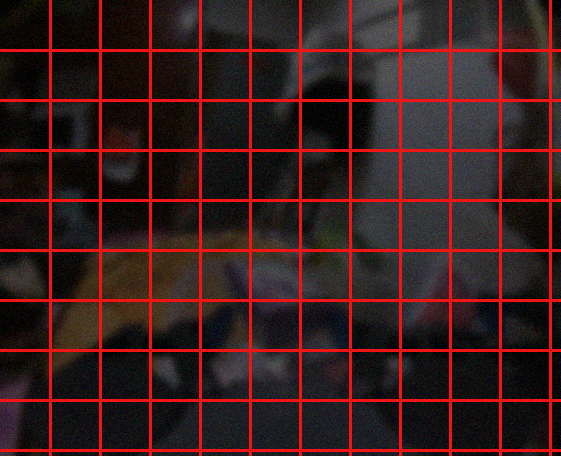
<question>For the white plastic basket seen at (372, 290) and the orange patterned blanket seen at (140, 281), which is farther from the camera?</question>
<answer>orange patterned blanket</answer>
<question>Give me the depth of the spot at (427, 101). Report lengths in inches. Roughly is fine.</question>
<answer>32</answer>
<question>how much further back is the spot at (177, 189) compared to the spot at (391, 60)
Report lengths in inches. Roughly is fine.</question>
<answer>50</answer>
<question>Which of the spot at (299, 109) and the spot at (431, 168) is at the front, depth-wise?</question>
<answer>spot at (431, 168)</answer>
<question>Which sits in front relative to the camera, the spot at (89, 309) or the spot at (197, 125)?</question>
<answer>spot at (89, 309)</answer>
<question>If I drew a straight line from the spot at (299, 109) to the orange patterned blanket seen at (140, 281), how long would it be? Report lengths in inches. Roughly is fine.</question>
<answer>39</answer>
